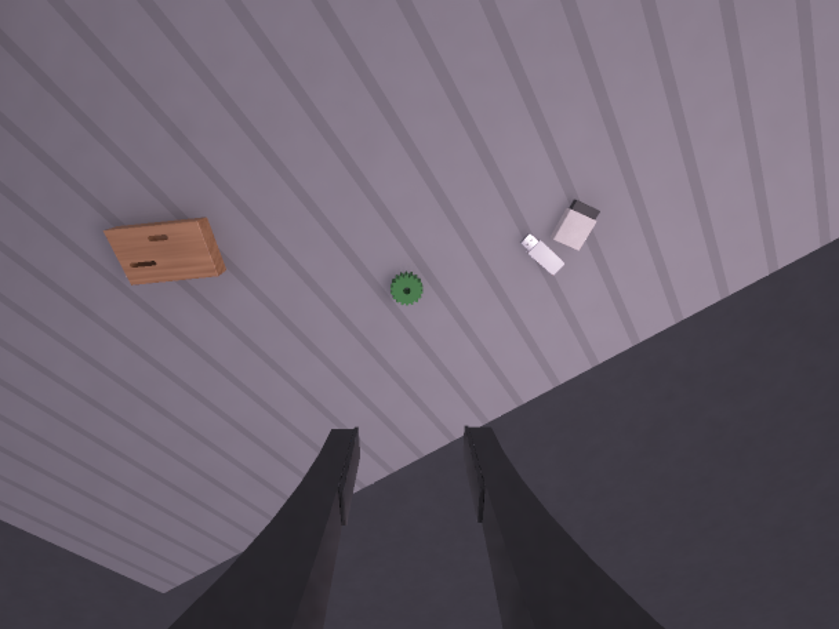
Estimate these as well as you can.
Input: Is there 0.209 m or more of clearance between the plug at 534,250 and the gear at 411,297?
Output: no
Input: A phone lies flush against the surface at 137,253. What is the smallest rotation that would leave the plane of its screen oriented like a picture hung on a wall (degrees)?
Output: 90 degrees
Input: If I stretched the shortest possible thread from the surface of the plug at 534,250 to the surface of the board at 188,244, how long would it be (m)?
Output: 0.284 m
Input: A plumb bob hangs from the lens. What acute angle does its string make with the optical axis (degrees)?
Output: 26 degrees
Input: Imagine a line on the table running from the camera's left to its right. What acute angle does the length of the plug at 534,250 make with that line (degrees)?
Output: 39 degrees
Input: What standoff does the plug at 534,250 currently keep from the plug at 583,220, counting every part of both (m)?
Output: 0.008 m
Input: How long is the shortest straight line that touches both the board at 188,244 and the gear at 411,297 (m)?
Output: 0.158 m
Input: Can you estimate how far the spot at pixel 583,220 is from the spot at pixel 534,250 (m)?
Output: 0.049 m
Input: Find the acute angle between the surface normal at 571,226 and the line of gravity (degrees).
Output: 1 degree
